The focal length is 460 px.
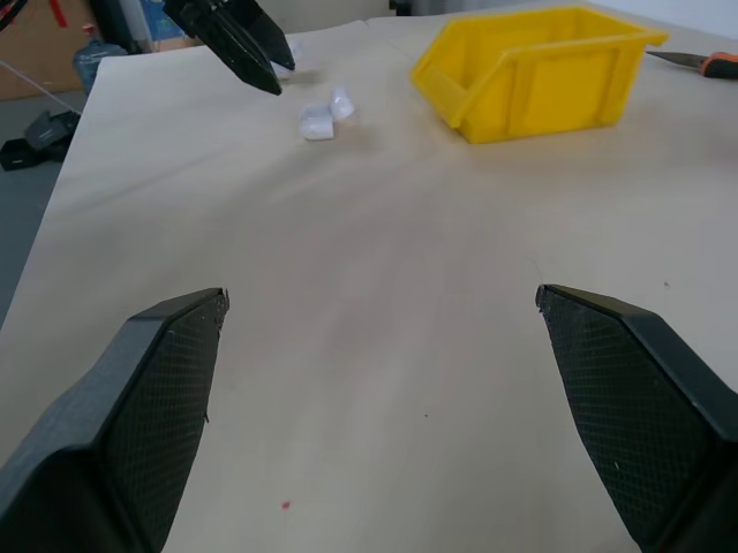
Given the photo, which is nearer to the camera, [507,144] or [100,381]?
[100,381]

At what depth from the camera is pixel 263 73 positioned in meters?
0.397

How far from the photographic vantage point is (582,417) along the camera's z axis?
84mm

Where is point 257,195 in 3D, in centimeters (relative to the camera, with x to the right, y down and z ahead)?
(-8.1, -5.9, 35.0)

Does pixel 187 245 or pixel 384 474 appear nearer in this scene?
pixel 384 474

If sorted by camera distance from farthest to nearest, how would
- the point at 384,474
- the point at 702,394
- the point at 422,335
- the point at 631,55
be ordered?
the point at 631,55 > the point at 422,335 > the point at 384,474 > the point at 702,394

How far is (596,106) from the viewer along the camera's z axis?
1.299 ft

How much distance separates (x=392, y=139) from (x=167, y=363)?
370mm

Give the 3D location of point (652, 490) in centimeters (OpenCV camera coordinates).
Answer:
(4.2, 3.2, 6.6)

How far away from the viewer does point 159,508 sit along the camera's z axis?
0.219ft

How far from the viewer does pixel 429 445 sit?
18.6 centimetres

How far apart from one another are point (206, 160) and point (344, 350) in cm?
24.9

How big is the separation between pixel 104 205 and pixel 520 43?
410 mm

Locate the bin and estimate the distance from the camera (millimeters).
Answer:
[531, 69], 357 millimeters

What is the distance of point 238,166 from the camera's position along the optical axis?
0.386 metres

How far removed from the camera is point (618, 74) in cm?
37.8

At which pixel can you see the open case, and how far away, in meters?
(324,115), 0.424 meters

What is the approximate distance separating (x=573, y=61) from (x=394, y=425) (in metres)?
0.324

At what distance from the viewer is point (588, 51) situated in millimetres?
359
